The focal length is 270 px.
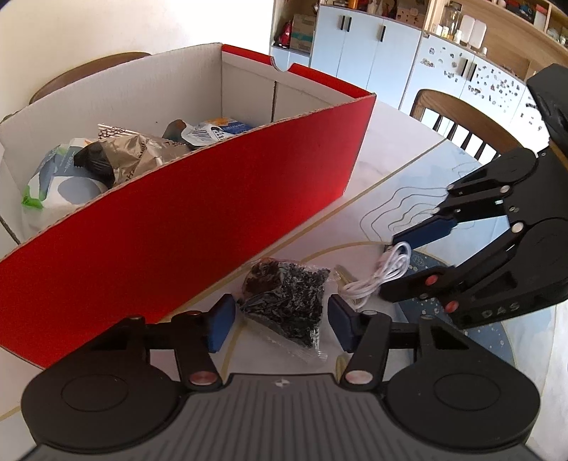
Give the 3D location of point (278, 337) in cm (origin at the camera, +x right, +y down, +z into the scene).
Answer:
(-0.2, 6.3, 15.8)

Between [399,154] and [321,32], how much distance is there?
2325 mm

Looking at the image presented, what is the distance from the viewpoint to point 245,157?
115mm

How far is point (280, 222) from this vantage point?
7.50 inches

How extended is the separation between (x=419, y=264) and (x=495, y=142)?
0.684 metres

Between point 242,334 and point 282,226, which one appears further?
point 282,226

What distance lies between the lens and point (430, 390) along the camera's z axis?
0.161 ft

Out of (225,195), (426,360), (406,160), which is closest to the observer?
(426,360)

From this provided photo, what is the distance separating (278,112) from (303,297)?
19.3cm

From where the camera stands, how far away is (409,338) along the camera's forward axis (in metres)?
0.085

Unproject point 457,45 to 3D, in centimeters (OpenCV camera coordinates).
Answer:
(120.1, -130.1, 114.8)

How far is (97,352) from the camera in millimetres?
61

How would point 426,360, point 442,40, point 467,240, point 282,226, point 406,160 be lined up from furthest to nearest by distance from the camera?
1. point 442,40
2. point 406,160
3. point 467,240
4. point 282,226
5. point 426,360

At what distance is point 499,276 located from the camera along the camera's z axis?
96 millimetres

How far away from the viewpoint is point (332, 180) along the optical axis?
0.684 ft

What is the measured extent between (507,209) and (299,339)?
14.9 centimetres

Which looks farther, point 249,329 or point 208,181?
point 249,329

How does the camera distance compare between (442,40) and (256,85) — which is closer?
(256,85)

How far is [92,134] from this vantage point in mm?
211

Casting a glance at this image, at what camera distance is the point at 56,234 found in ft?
0.213

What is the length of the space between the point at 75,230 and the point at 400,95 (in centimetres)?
222.8

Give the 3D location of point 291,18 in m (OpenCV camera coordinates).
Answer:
(0.107, -2.233, 2.048)

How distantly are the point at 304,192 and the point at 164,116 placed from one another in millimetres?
205
